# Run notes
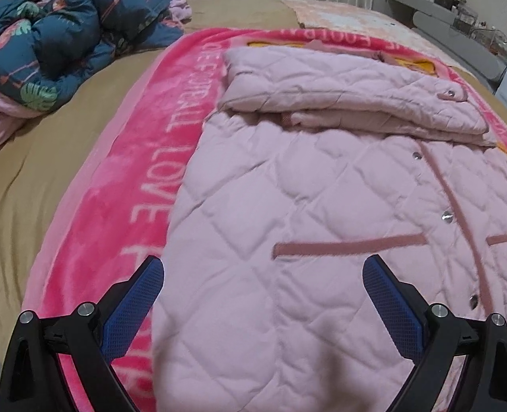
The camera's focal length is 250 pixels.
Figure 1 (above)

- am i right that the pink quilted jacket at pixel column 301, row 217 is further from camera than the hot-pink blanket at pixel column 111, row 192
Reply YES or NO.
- NO
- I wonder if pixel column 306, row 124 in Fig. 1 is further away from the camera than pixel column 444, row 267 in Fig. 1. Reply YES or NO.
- YES
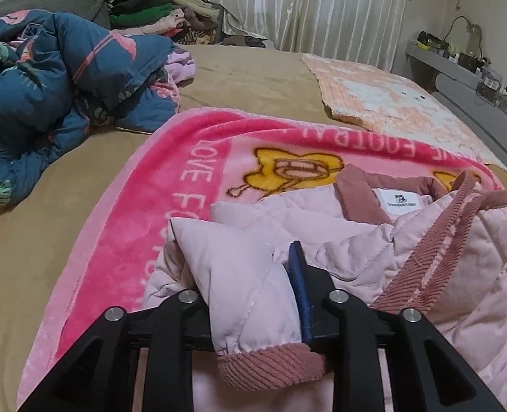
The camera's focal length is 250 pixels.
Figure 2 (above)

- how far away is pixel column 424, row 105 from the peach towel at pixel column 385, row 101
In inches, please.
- 10.8in
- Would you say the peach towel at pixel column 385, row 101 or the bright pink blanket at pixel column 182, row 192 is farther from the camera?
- The peach towel
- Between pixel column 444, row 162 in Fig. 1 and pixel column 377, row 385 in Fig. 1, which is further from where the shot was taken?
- Pixel column 444, row 162 in Fig. 1
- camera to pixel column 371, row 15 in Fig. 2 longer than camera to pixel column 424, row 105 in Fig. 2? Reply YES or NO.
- YES
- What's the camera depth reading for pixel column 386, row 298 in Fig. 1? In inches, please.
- 3.3in
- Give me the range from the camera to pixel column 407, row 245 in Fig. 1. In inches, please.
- 7.0in
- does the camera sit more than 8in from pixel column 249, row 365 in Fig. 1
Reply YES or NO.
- NO
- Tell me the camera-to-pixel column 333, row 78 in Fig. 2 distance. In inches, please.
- 35.0in
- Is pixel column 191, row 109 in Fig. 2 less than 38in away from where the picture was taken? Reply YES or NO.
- YES
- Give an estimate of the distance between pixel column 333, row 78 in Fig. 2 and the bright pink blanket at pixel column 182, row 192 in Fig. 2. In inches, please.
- 33.8in
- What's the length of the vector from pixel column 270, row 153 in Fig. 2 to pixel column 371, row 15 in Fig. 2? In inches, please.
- 97.4in
